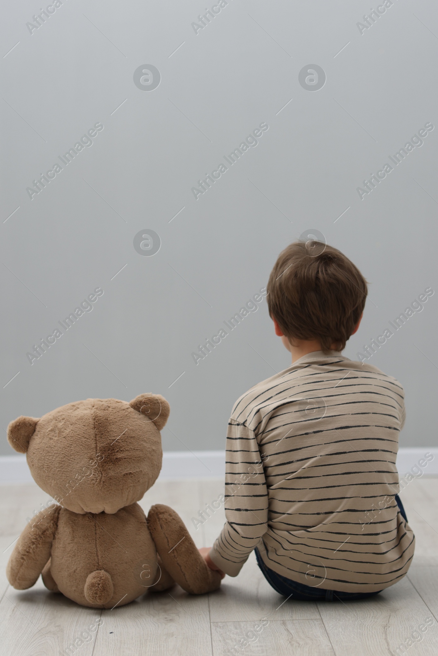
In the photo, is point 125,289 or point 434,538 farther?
point 125,289

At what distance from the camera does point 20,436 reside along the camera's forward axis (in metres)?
1.19

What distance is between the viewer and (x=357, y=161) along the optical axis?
86.1 inches

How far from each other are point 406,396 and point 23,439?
146cm

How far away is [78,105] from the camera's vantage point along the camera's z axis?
7.05 feet

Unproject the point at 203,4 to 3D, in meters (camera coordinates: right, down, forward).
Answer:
(-0.05, -1.07, 2.14)

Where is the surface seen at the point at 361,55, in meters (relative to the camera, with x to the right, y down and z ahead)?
(0.48, -0.91, 2.16)

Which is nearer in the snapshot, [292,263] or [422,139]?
[292,263]

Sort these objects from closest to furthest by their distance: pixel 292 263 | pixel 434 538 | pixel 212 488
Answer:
pixel 292 263, pixel 434 538, pixel 212 488

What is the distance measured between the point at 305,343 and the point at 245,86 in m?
1.29

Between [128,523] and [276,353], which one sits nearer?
[128,523]

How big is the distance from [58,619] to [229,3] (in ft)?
6.23

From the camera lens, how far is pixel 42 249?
2.17 metres

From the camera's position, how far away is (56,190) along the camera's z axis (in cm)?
216

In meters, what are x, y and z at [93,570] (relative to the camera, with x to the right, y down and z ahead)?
(-0.22, 0.43, 1.16)

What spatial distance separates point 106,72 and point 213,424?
1.23 metres

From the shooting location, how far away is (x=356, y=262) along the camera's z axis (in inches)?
87.8

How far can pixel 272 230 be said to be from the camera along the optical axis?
2197 mm

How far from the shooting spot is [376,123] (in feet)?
7.17

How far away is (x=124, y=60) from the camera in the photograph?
214 cm

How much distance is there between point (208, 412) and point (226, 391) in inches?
3.7

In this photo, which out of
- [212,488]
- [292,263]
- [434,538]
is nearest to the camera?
[292,263]

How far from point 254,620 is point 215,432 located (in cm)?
110
